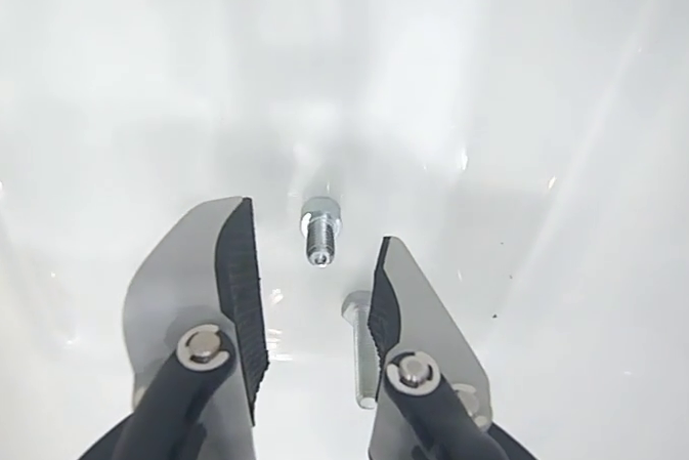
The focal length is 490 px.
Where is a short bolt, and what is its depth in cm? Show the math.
Position in the image: (319, 224)
Edge pixels: (320, 196), (320, 266)
Span in pixels = 266 - 196 = 70 px
True span ~ 2.1 cm
Distance from the camera = focal length * true span / span in pixels = 490 * 2.1 / 70 = 14.7 cm
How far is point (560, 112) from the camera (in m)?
0.124
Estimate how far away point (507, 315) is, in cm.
17.4
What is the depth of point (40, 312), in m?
0.184
